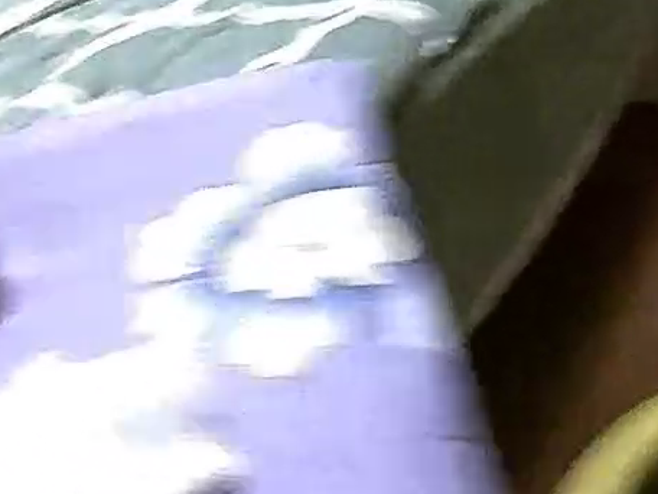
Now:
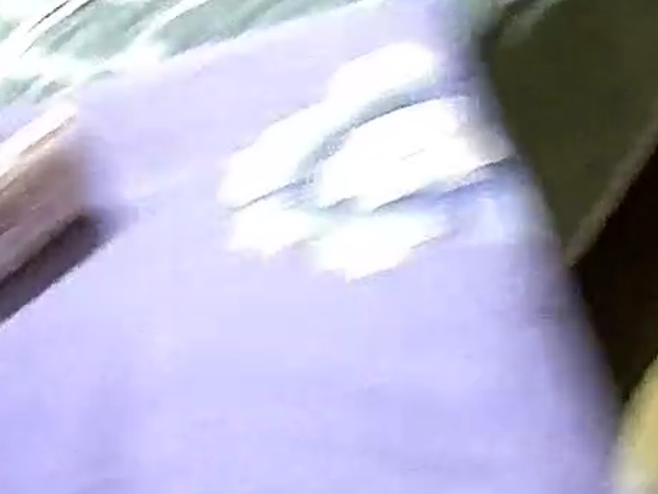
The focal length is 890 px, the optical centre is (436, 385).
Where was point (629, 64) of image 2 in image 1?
[545, 122]
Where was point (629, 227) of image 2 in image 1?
[537, 285]
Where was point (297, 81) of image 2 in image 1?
[206, 151]
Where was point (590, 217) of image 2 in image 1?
[499, 277]
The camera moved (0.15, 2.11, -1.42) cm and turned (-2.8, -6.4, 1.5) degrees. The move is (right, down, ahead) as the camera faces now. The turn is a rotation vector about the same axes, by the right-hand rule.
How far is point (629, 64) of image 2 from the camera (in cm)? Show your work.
Same point in image 1: (545, 122)
Lens distortion: too large to triangulate
Estimated depth ≈ 119.1 cm
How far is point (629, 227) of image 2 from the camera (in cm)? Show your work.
Same point in image 1: (537, 285)
Lens distortion: small
Without the rotation = (537, 285) rotated by (2.8, 6.4, -1.5) degrees = (637, 234)
Parallax in x = 637 − 629 = 8 px, too small to triangulate
Estimated depth ≈ 153.6 cm
